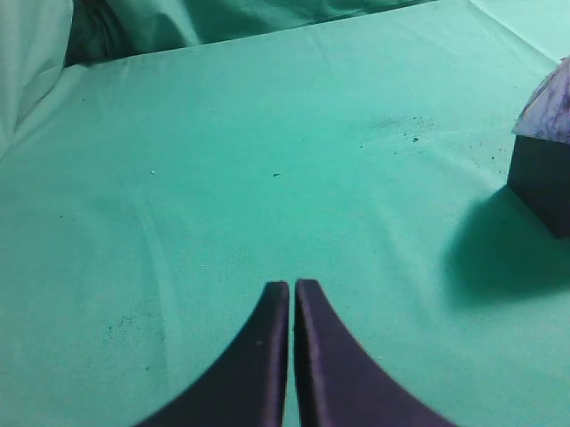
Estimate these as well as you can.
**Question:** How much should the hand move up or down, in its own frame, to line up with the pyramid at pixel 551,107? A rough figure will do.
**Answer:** 3 cm up

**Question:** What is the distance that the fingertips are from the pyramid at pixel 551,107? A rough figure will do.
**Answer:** around 23 cm

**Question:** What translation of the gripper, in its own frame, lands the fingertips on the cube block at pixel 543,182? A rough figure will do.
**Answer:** 17 cm to the right, 2 cm down, 17 cm forward

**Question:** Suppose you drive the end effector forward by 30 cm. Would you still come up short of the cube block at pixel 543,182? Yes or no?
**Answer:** no

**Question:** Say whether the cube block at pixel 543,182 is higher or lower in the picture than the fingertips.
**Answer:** higher

